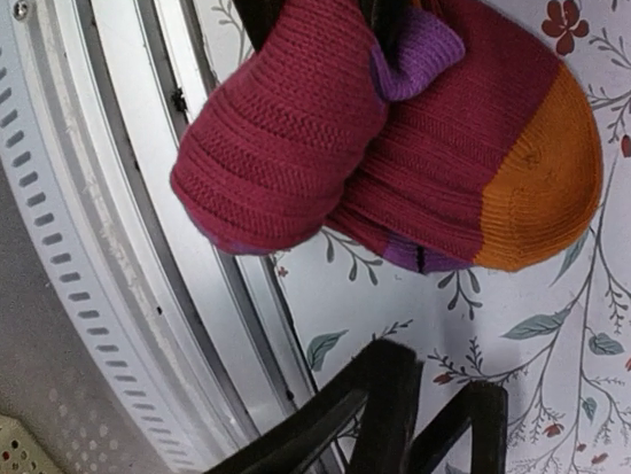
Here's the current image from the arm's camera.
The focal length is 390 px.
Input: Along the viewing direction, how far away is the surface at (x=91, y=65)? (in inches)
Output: 5.1 inches
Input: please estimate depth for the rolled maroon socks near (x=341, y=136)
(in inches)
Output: 3.2 inches
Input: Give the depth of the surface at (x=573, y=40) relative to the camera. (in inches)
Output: 3.8 inches
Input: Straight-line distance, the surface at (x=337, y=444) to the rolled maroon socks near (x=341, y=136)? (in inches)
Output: 6.6 inches
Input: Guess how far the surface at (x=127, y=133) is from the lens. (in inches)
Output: 5.5 inches
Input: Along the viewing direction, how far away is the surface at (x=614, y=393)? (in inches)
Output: 5.7 inches
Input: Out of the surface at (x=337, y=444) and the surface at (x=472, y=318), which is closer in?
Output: the surface at (x=472, y=318)
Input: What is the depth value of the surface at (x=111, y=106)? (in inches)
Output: 5.4 inches
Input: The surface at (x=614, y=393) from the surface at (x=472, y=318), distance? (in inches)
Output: 3.9 inches
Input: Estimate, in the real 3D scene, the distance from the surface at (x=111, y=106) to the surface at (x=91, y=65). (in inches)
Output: 0.8 inches
